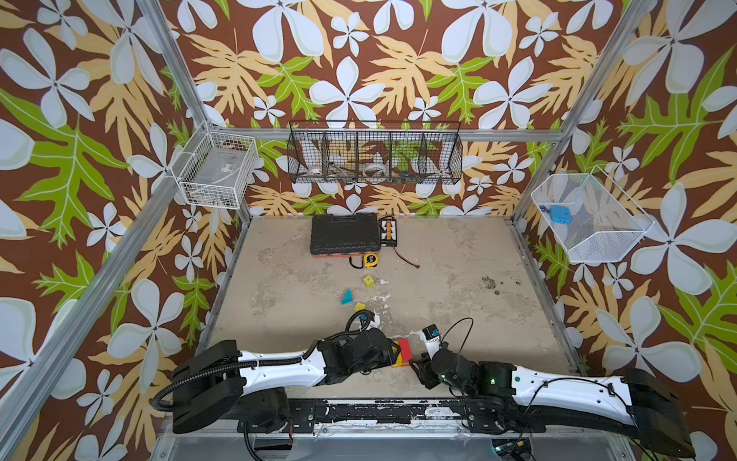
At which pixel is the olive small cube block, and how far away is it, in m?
(369, 281), 0.995 m
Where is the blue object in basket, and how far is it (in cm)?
(559, 214), 86.9 cm
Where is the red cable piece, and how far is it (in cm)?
(402, 258), 109.3 cm
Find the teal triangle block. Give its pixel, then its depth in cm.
(348, 297), 98.1 cm
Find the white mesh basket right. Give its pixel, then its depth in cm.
(572, 208), 90.2 cm
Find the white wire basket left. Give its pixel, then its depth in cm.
(215, 170), 87.0 cm
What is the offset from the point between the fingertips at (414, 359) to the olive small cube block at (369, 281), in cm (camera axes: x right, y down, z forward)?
-13.0, -19.9, 18.8
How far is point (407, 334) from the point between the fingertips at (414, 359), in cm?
10.7
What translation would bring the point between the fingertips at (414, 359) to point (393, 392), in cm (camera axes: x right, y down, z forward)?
-6.1, 9.2, -0.5
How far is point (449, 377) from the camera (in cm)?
60.4
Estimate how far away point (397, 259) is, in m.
1.086
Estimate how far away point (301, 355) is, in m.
0.539
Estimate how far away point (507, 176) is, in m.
1.102
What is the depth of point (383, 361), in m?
0.709
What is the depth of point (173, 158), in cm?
78.9
